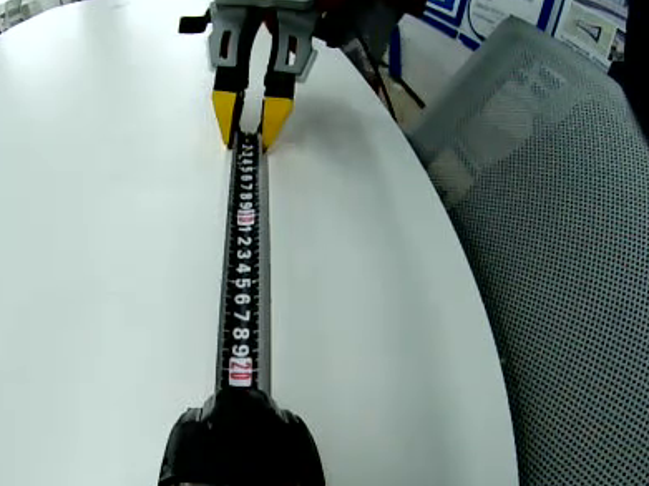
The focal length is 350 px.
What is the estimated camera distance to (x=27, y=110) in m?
0.311

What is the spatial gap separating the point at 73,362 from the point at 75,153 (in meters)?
0.209

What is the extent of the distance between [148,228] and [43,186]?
4.68 inches

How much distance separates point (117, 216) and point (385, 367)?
0.200 m

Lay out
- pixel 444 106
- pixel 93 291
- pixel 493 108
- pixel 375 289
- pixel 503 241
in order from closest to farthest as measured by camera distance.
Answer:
pixel 93 291 < pixel 375 289 < pixel 503 241 < pixel 493 108 < pixel 444 106

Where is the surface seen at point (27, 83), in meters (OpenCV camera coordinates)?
(-0.433, -0.297, 0.374)

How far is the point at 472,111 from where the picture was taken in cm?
33.8

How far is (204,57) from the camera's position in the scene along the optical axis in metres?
0.453

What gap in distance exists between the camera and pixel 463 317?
0.225 m

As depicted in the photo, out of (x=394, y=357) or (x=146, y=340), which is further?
(x=394, y=357)

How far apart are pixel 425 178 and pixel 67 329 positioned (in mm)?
315

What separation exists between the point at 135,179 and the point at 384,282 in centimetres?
19.7

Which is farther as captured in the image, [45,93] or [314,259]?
[45,93]

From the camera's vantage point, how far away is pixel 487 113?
322mm

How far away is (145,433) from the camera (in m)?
0.129

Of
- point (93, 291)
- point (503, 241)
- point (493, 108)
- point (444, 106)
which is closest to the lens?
point (93, 291)

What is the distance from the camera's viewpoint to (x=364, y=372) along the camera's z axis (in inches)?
7.08

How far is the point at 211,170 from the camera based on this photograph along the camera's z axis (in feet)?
0.865

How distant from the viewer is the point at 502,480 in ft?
0.510

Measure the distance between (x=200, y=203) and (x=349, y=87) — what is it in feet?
1.011

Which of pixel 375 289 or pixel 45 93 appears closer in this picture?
pixel 375 289

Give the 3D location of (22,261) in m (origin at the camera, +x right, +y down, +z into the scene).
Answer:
(-0.197, 0.000, 0.172)

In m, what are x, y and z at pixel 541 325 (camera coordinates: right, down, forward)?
(0.168, 0.049, 0.226)
